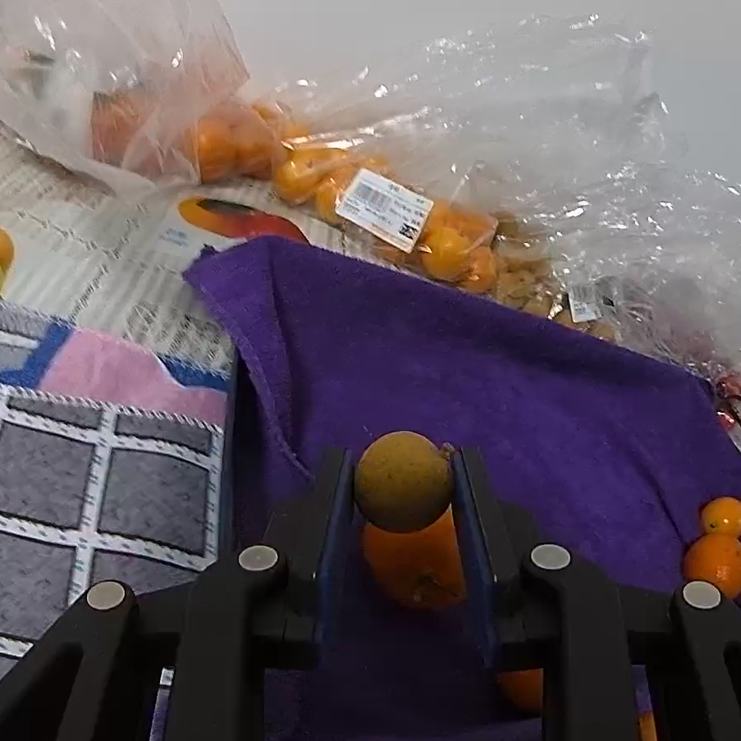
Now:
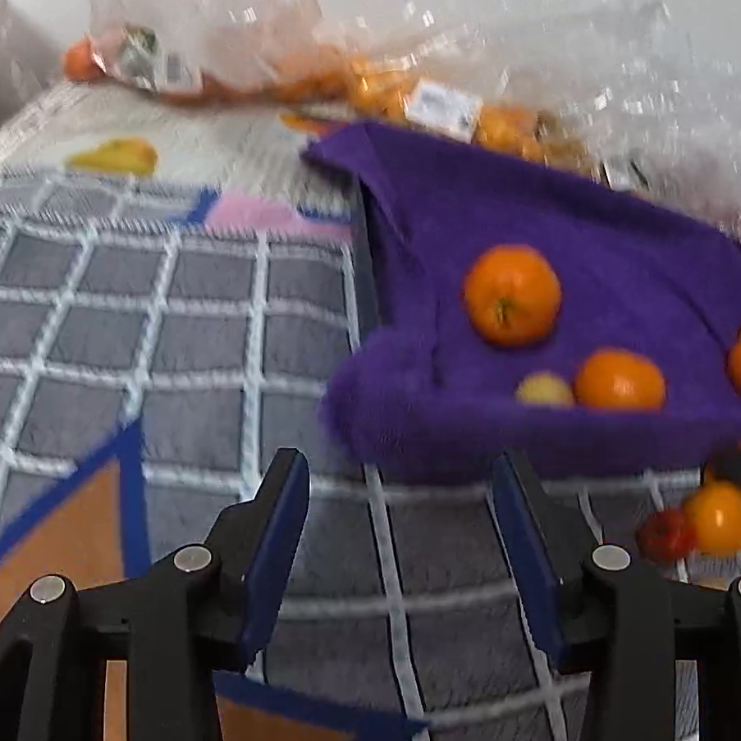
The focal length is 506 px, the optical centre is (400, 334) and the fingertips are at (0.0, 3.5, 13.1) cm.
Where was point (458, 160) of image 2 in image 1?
[386, 295]
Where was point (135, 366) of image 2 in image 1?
out of view
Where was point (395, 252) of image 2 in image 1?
[276, 453]
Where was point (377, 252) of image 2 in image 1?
[250, 453]
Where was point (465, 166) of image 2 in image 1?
[395, 302]
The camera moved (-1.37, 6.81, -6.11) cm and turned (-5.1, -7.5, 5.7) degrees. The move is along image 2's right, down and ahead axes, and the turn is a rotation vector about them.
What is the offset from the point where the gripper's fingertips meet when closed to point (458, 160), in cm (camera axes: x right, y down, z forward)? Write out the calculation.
In image 1: (386, 295)
Lens distortion: too large to triangulate
Depth ≈ 30.2 cm
Right of the camera ≈ 3.6 cm
Down from the camera ≈ -10.9 cm
From the fingertips = (right, down, depth) - fingertips = (3.6, -10.9, 30.2) - (0.0, 3.5, 13.1) = (3.6, -14.4, 17.1) cm
Would the fingertips close on that exact spot? no
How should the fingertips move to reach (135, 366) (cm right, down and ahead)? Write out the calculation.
In image 1: out of view, so can't triangulate
Depth ≈ 16.4 cm
Right of the camera ≈ -9.5 cm
Down from the camera ≈ 1.2 cm
From the fingertips = (right, down, depth) - fingertips = (-9.5, 1.2, 16.4) - (0.0, 3.5, 13.1) = (-9.5, -2.3, 3.3) cm
Would the fingertips close on that exact spot? no
